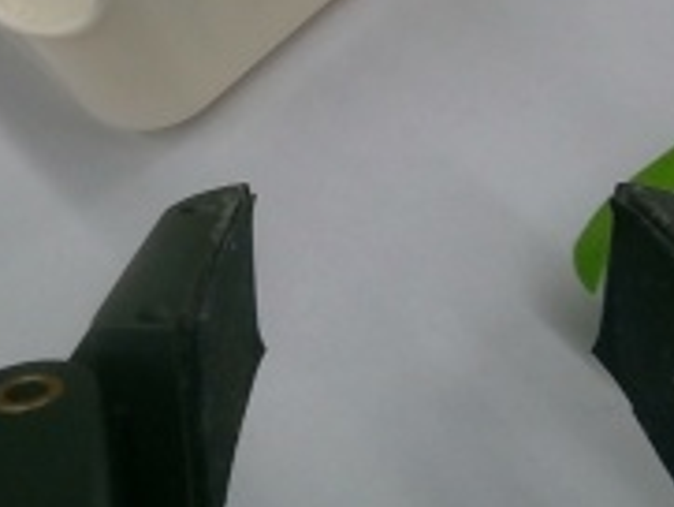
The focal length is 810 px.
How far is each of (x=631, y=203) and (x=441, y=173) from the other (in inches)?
4.15

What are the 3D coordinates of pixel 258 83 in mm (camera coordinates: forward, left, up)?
(222, 21, 47)

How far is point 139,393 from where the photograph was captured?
2.92 inches

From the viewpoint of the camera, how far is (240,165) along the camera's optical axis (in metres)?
0.211

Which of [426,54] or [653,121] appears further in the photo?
[426,54]

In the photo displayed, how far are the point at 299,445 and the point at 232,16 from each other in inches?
4.02

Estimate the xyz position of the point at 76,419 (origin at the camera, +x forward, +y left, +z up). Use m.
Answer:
(0.068, 0.021, -0.013)

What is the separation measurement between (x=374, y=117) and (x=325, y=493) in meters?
0.096

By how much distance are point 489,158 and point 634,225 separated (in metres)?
0.107

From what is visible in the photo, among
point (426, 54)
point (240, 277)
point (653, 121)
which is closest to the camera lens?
point (240, 277)

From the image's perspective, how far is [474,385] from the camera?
0.552 ft

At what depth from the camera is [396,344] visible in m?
0.177

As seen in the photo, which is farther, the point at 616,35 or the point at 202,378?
the point at 616,35

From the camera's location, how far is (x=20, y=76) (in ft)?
0.799

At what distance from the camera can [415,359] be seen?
174mm

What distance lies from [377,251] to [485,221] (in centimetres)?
2.6

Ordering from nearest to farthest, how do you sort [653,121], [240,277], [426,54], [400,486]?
1. [240,277]
2. [400,486]
3. [653,121]
4. [426,54]

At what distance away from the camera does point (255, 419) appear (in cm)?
17.5

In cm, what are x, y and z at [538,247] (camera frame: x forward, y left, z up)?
(18.1, -4.6, 0.1)

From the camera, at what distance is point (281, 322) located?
18.5 centimetres

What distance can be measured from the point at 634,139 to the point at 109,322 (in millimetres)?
152

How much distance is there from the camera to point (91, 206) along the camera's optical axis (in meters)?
0.213

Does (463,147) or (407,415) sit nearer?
(407,415)
